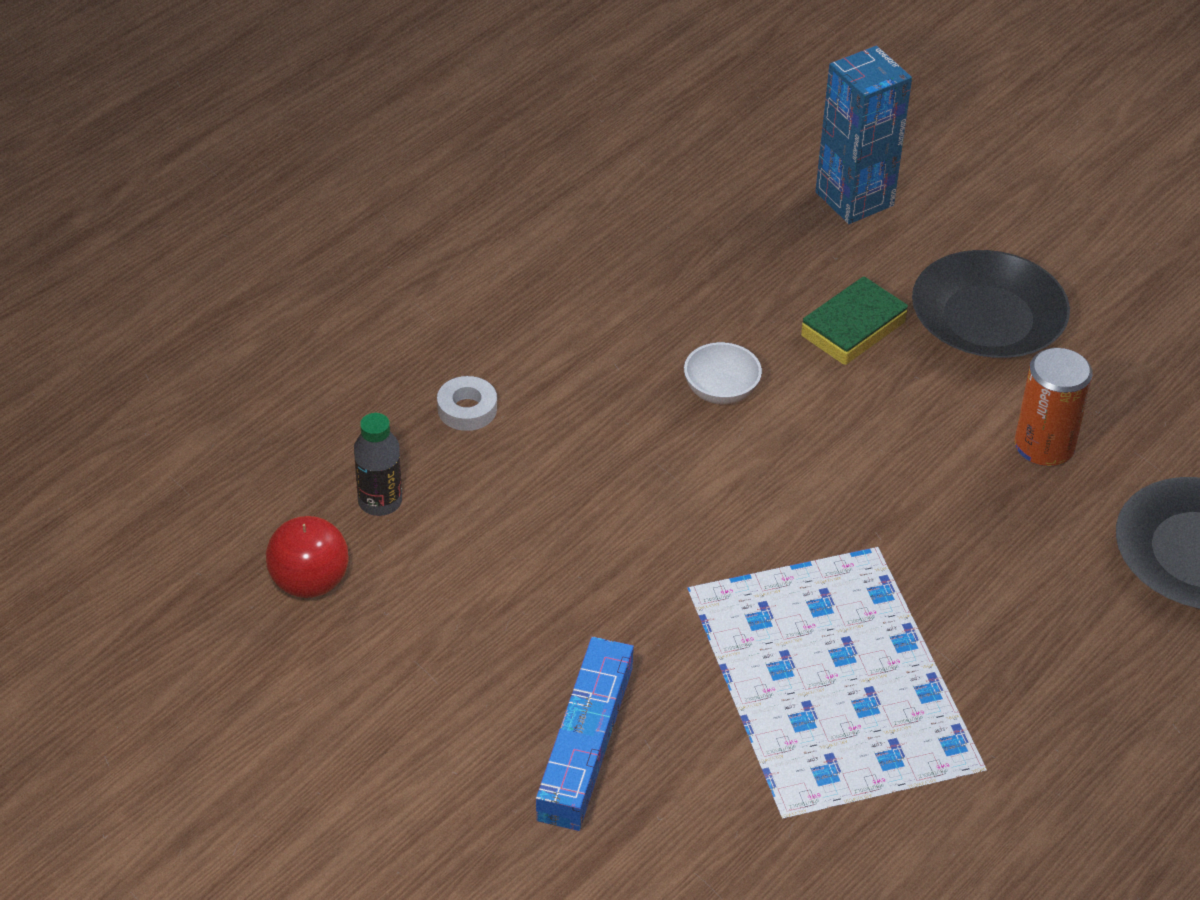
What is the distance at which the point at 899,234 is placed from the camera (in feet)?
9.500

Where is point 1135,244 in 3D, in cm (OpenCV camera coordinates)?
(63.5, -24.4, 289.2)

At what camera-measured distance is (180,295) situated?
9.181ft

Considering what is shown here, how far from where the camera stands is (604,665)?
2.392m

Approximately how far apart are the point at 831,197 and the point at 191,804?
3.610 feet

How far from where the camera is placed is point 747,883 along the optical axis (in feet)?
7.438

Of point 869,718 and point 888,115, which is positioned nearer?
point 869,718

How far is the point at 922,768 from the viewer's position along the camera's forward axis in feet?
7.747

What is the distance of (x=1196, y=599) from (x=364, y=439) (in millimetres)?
869

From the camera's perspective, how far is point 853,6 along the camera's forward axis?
320.4 cm

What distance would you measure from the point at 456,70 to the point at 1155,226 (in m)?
0.891

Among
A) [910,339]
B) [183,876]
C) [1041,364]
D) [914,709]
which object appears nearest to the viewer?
[183,876]

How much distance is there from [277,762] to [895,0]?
4.681 ft

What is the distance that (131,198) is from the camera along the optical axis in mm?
2912

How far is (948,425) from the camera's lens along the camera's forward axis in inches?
105.52

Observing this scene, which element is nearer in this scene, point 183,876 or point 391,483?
point 183,876

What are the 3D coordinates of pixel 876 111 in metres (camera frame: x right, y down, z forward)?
(0.317, -0.388, 2.794)
